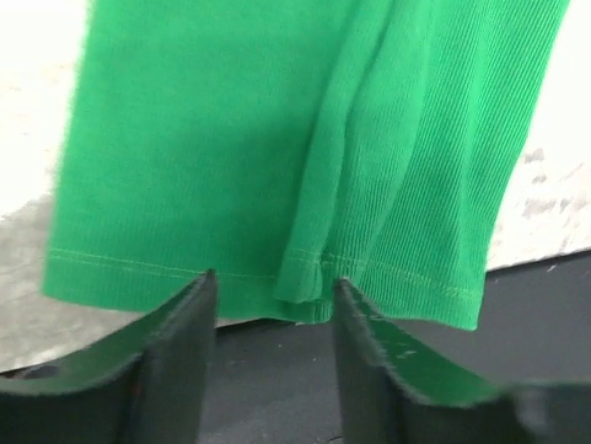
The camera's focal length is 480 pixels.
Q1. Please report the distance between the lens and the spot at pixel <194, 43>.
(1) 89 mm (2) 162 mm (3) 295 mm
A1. (2) 162 mm

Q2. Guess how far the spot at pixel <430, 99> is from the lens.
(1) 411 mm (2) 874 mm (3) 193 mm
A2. (3) 193 mm

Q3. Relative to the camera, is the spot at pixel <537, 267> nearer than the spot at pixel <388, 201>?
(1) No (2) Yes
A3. (1) No

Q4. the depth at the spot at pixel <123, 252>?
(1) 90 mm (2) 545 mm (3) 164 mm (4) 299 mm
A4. (3) 164 mm

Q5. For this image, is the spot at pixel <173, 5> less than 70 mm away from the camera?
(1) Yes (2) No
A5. (2) No

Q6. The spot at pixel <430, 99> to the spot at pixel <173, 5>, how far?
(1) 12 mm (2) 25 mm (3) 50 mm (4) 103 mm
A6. (4) 103 mm

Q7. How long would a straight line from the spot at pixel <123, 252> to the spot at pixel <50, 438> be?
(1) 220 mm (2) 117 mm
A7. (2) 117 mm

